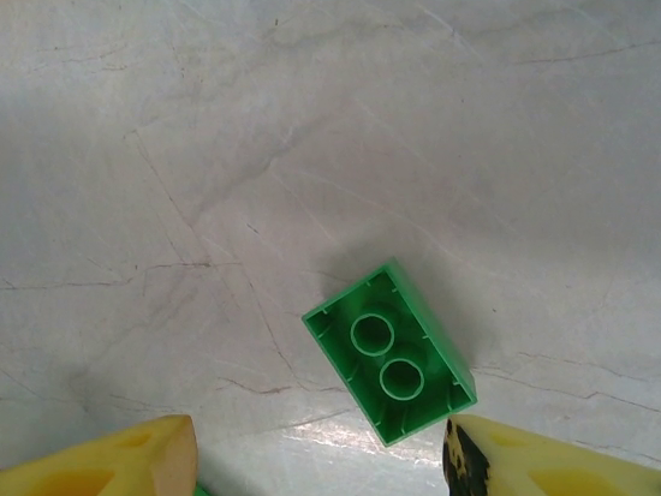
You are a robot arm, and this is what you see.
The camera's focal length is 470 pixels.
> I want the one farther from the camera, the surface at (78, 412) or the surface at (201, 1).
surface at (78, 412)
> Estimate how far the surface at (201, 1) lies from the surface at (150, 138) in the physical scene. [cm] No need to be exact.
5
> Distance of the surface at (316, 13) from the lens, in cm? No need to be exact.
16
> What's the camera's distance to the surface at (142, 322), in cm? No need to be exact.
19
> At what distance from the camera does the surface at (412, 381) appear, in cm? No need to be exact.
14
